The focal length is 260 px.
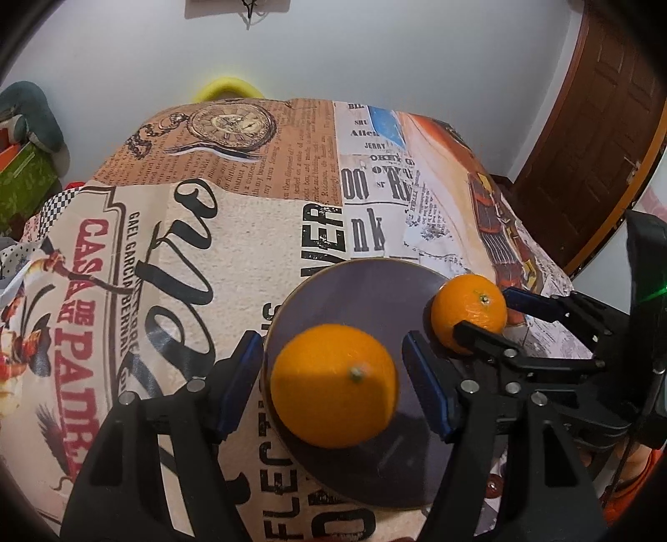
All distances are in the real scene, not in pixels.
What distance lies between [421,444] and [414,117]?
0.488 m

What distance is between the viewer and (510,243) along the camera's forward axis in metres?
0.293

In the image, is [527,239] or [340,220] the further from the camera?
[527,239]

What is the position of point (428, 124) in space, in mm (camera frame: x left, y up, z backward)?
(-175, 266, -401)

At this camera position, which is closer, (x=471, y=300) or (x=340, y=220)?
(x=471, y=300)

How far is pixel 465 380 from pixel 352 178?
0.269m

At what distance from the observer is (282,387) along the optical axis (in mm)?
106

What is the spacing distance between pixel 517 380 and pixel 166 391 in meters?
0.199

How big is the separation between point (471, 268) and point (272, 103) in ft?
1.269

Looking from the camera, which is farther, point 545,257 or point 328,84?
point 328,84

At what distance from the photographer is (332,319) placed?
0.179m

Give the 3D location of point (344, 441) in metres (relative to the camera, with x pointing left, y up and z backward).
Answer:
(-0.005, -0.082, -0.101)

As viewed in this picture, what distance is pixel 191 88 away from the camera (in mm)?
738

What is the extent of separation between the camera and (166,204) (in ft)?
0.677

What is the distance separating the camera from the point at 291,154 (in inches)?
11.80

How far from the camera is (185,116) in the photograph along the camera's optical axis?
0.272 metres

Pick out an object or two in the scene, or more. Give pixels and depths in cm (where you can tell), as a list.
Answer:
- small dark red fruit (494, 488)
- brown door (605, 125)
- bigger-looking orange (334, 386): 10.3 cm
- newspaper-print cloth (188, 250): 18.6 cm
- dark purple plate (354, 292): 19.6 cm

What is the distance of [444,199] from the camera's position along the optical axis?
0.295 m
